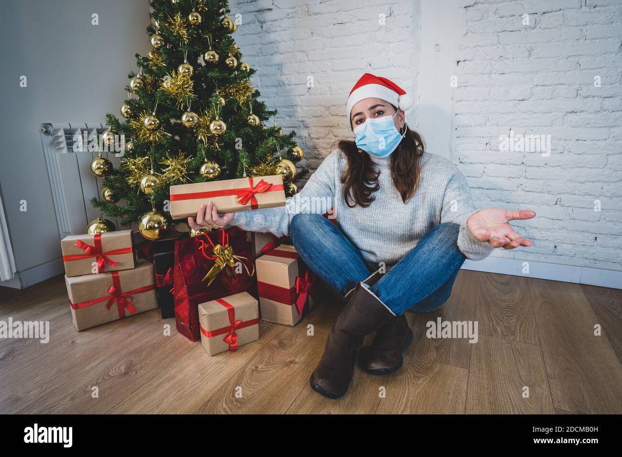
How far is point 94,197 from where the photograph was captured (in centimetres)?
174

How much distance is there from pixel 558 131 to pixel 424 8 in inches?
34.4

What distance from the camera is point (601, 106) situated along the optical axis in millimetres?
1543

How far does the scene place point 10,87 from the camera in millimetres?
1635

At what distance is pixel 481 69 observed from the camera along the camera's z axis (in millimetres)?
1691

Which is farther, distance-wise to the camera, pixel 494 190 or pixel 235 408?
pixel 494 190

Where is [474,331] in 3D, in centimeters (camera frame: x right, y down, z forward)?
(63, 40, 135)

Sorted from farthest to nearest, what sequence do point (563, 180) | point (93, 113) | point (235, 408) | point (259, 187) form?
point (93, 113), point (563, 180), point (259, 187), point (235, 408)

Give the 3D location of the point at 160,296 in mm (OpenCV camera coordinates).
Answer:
(-631, 285, 1473)

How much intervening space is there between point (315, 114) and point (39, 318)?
169 centimetres

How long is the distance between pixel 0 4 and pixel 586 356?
276 cm

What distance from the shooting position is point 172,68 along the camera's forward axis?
1.64 meters

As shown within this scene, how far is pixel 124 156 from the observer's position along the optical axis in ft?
5.61

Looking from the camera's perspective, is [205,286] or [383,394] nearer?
[383,394]

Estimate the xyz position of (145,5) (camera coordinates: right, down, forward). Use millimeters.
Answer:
(-1066, -1437, 2271)

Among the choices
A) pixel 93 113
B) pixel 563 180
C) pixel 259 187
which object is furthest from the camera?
pixel 93 113

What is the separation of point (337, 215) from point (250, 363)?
64 cm

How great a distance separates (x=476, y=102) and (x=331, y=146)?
79 centimetres

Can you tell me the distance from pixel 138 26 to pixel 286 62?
1002 mm

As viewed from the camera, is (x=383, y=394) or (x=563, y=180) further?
(x=563, y=180)

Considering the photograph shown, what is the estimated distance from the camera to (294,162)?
72.9 inches

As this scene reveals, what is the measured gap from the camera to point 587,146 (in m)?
1.59

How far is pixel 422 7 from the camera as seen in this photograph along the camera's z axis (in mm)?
1749
